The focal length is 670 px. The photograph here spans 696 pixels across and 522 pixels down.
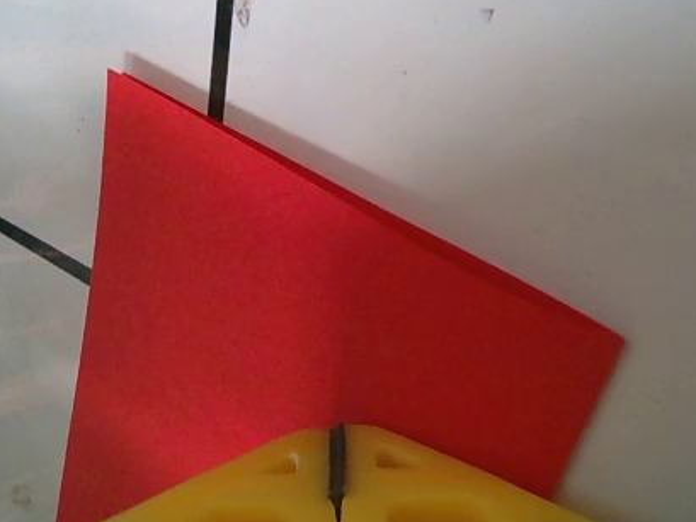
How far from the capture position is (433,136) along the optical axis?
3.19 inches

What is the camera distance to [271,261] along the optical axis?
4.11 inches

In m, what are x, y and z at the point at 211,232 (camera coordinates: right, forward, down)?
(-0.023, 0.112, -0.005)

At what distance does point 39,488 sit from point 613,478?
14.4cm

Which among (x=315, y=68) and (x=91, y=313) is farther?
(x=91, y=313)

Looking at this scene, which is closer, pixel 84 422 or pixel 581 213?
pixel 581 213

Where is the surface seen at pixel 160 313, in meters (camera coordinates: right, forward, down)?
(-0.035, 0.126, 0.010)

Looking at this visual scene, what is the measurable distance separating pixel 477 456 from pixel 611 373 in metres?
0.02

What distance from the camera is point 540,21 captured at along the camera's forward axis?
0.07m

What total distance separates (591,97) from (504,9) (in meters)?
0.01

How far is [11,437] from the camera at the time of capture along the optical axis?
175 mm

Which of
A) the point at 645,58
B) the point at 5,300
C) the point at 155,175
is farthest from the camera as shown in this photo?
the point at 5,300

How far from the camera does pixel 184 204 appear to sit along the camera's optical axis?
11.3 cm

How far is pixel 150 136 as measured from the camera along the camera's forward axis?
0.373 ft

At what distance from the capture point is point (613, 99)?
0.07 m

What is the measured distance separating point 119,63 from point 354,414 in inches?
2.97

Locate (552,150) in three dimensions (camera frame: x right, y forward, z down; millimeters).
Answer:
(22, 72, -12)

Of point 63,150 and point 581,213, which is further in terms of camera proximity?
point 63,150

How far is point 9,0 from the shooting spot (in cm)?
14.3

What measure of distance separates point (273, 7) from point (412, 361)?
2.10 inches

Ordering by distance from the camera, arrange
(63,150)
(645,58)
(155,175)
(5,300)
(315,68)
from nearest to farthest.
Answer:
(645,58)
(315,68)
(155,175)
(63,150)
(5,300)

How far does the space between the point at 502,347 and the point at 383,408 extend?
24mm

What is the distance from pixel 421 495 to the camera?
73 mm
